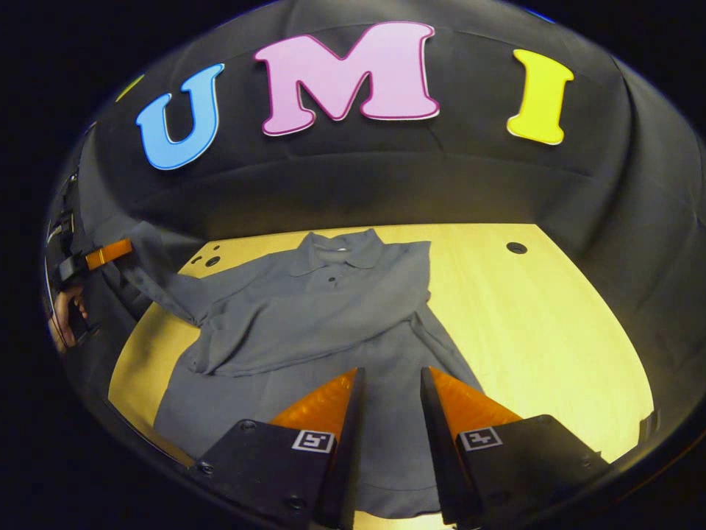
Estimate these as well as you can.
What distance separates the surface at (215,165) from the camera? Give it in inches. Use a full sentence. In camera coordinates, the surface at (215,165) has a depth of 18.9 inches.
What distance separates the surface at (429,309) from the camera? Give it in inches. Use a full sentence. In camera coordinates, the surface at (429,309) has a depth of 13.4 inches.
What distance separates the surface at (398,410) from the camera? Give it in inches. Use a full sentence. In camera coordinates, the surface at (398,410) has a depth of 8.9 inches.
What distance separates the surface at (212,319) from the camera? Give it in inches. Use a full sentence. In camera coordinates, the surface at (212,319) has a depth of 15.9 inches.
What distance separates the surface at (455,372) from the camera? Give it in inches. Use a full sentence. In camera coordinates, the surface at (455,372) has a depth of 10.0 inches.
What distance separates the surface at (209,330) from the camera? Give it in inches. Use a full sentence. In camera coordinates, the surface at (209,330) has a depth of 14.5 inches.
